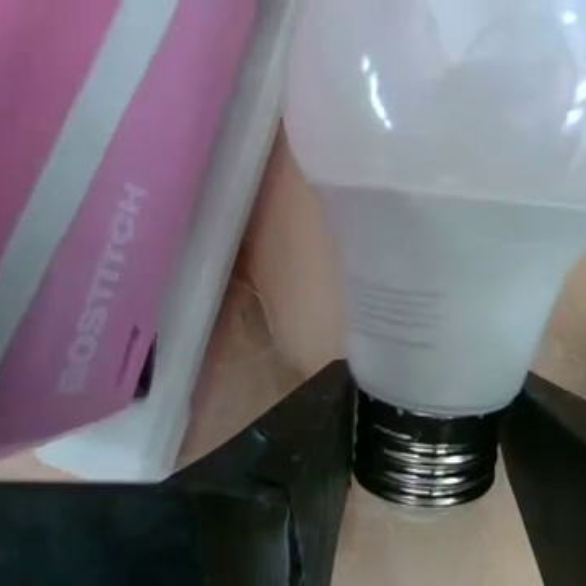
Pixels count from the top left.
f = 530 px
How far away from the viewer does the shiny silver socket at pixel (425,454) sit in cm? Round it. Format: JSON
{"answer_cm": 9}

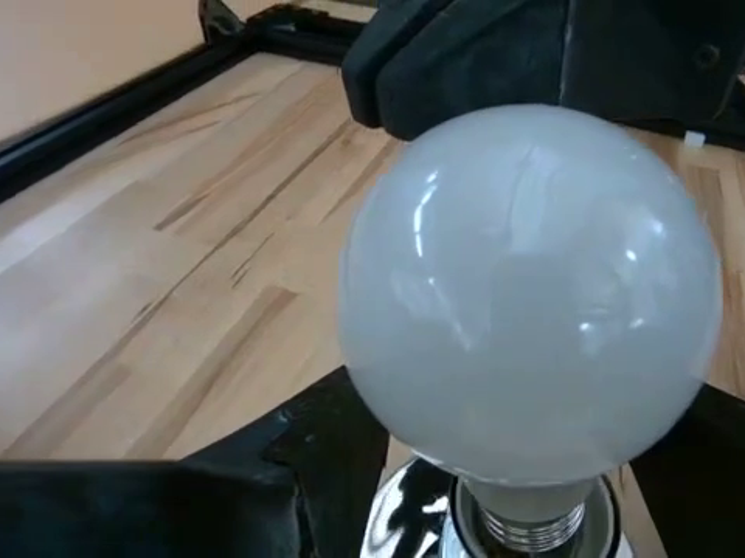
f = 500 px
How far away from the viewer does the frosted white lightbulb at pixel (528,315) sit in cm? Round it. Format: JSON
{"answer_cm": 6}

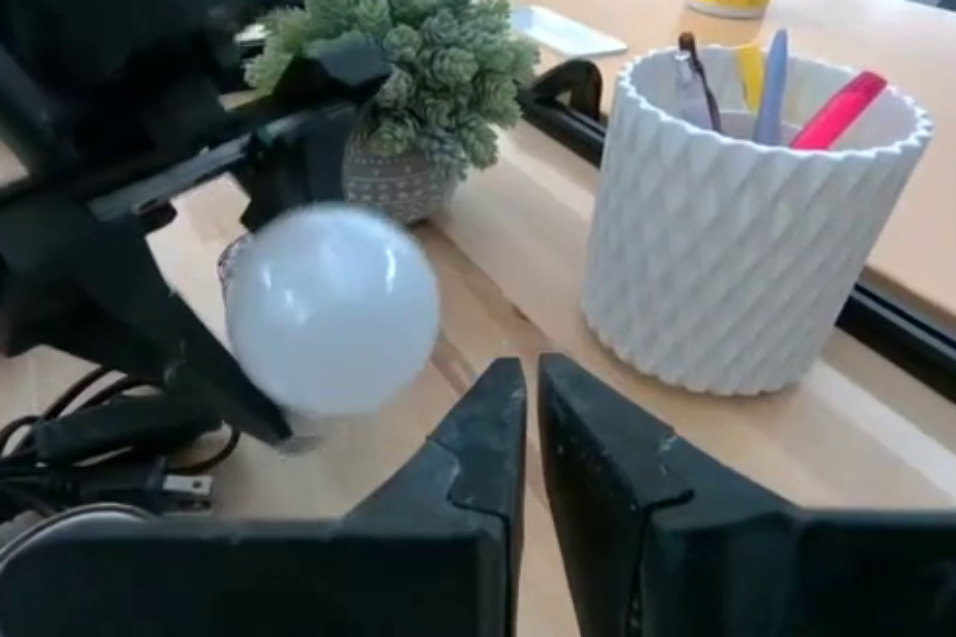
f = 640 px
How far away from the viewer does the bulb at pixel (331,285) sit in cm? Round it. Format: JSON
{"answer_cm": 16}

